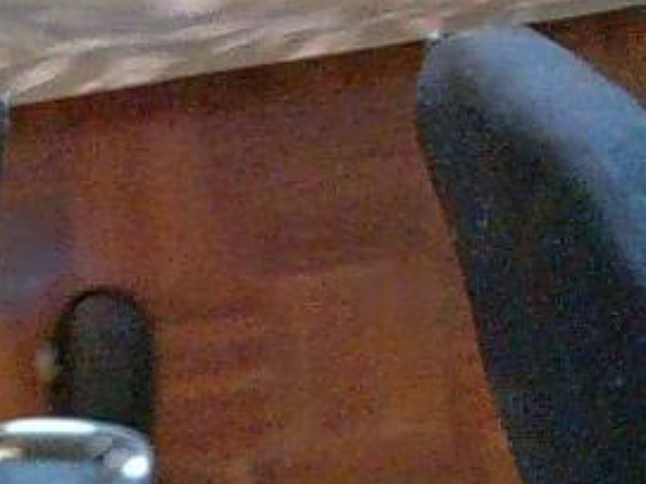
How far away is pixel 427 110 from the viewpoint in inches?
4.10

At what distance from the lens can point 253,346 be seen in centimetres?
69.6

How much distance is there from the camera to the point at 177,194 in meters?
0.673

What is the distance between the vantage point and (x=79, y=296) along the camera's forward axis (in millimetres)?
665

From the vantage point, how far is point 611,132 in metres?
0.073

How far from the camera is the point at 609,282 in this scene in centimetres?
6.9

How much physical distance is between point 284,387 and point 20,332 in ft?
0.640

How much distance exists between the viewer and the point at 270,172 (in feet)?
2.242

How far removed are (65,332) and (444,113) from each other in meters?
0.599

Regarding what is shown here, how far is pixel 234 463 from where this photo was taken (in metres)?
0.701

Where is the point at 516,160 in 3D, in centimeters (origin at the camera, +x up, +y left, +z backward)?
(0.7, -1.6, -8.1)

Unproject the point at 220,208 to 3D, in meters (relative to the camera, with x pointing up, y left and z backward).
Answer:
(0.024, 0.076, -0.680)

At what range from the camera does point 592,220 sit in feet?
0.233

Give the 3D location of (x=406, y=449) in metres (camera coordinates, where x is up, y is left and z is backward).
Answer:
(-0.151, -0.057, -0.724)

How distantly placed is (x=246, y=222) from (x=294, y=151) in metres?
0.062
